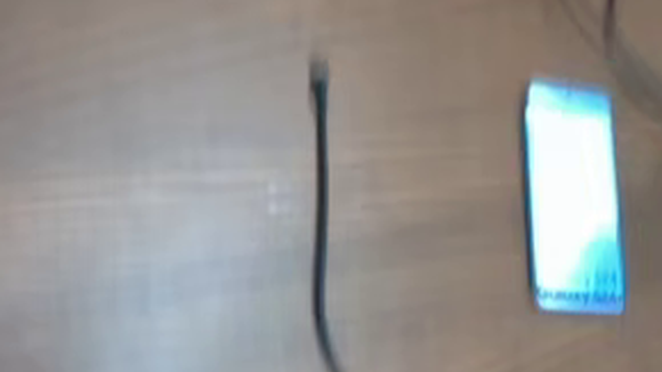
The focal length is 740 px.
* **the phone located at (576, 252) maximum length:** 176mm
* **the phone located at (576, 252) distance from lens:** 541mm
